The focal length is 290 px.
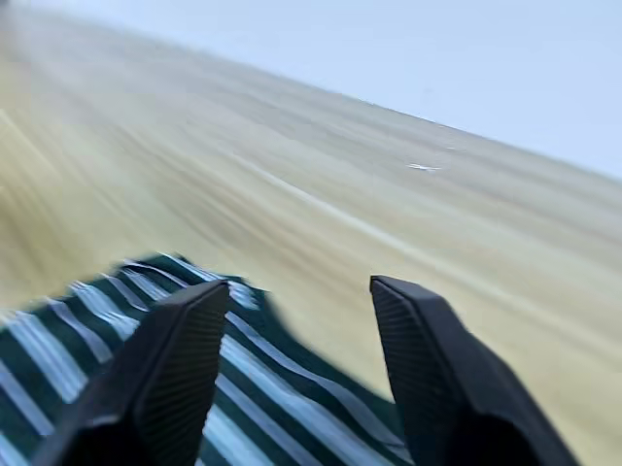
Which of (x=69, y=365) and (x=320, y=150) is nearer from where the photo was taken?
(x=69, y=365)

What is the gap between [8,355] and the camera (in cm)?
15.8

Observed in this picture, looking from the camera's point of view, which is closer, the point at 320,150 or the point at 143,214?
the point at 143,214

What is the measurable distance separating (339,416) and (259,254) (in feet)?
0.449

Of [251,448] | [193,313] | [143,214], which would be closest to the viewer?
[193,313]

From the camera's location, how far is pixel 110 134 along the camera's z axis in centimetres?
38.0

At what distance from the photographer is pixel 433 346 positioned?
2.41 inches

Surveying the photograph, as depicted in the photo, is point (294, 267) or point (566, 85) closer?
point (294, 267)

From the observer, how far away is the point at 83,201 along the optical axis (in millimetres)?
270

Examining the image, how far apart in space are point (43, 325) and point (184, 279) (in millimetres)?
82

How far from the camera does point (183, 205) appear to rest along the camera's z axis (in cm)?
28.6

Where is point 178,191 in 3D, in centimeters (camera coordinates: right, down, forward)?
(-13.5, -6.1, 30.2)

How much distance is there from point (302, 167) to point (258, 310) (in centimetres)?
22.7

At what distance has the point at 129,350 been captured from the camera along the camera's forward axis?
0.200ft

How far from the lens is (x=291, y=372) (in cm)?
17.1

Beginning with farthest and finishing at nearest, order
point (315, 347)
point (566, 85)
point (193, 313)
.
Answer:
1. point (566, 85)
2. point (315, 347)
3. point (193, 313)

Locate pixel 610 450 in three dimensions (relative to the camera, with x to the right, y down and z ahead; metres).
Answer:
(0.165, 0.110, 0.154)

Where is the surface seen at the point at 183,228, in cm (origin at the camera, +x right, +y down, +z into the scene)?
(-11.2, -1.9, 26.0)

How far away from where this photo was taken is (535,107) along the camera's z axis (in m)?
0.412

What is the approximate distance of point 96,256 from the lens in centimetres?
22.1

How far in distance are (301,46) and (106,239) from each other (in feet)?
1.686

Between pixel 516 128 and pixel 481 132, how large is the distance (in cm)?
4.6
